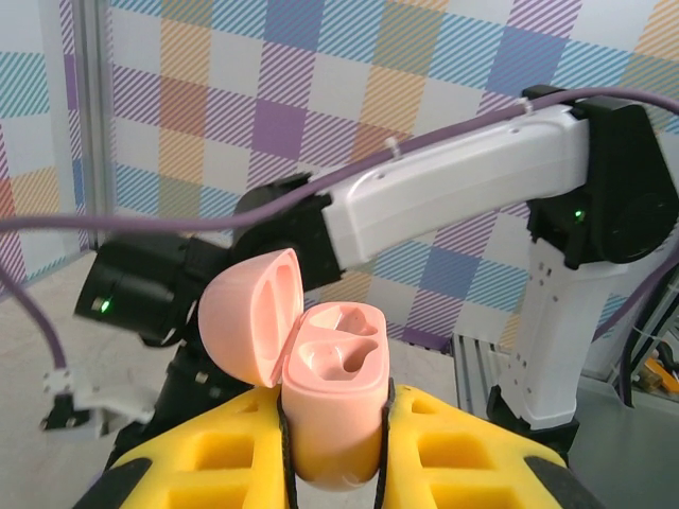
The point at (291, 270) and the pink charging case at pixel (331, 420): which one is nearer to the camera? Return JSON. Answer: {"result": "pink charging case at pixel (331, 420)"}
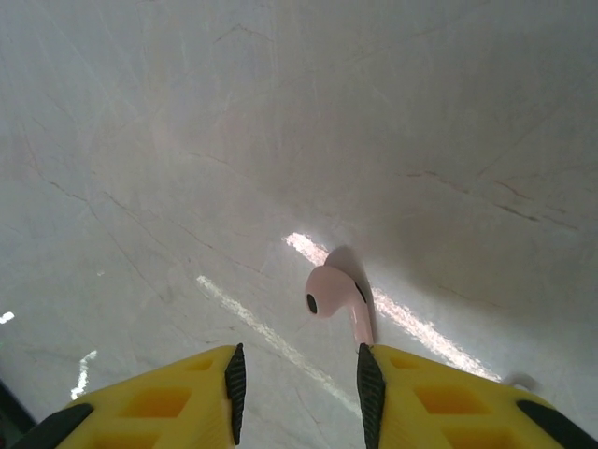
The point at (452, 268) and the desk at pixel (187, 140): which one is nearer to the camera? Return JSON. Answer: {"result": "point at (452, 268)"}
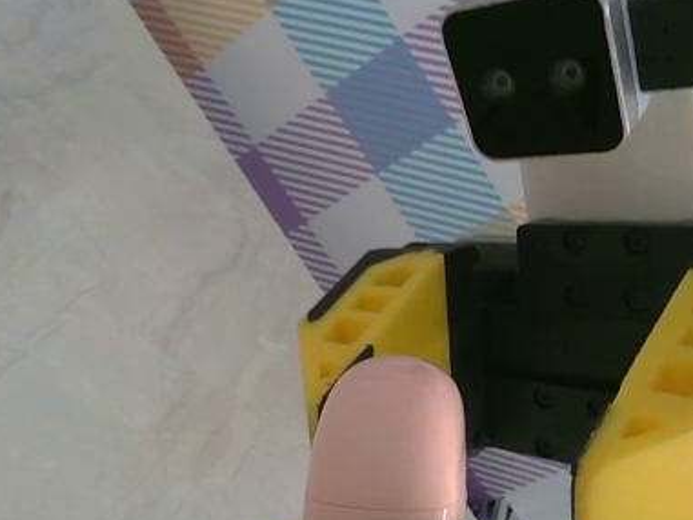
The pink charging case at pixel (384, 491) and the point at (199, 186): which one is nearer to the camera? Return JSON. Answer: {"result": "pink charging case at pixel (384, 491)"}
